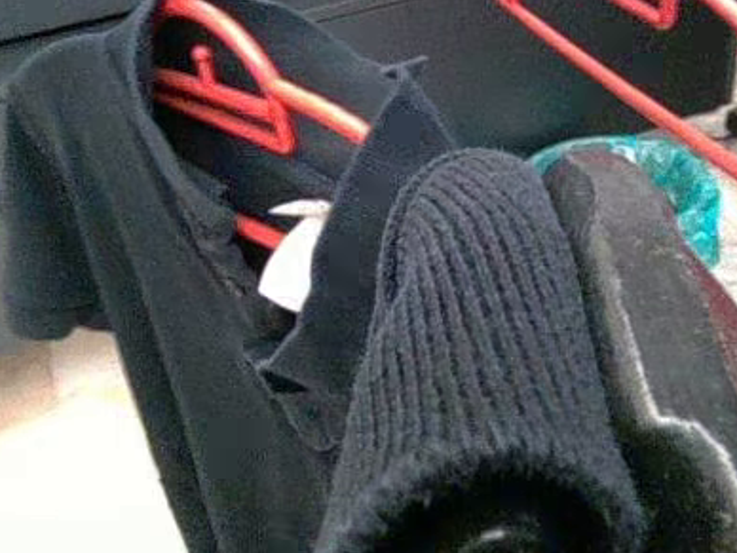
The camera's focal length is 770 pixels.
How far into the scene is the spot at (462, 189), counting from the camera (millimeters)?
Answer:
74 millimeters or so.
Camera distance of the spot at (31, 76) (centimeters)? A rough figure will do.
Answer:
35 centimeters or so.
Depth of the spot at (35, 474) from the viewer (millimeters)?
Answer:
The depth is 1100 millimeters.
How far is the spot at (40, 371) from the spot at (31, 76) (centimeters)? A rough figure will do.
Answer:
Around 101 centimeters, point to point.
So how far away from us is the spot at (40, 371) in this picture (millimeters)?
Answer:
1262 millimeters or so.
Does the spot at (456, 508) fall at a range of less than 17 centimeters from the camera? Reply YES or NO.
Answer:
YES.
